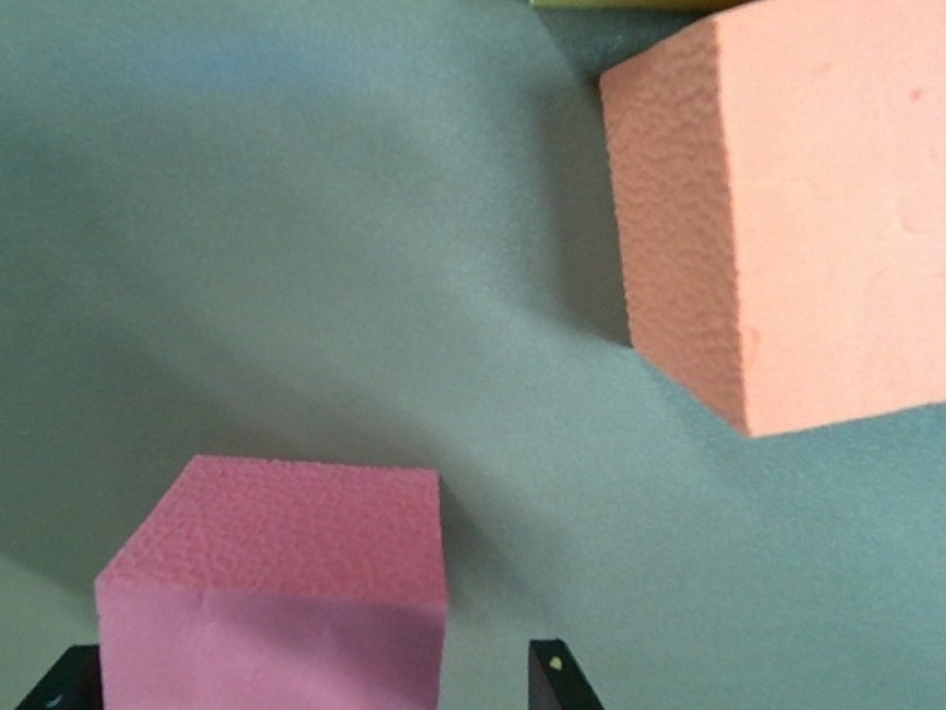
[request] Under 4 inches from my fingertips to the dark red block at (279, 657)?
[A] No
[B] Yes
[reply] B
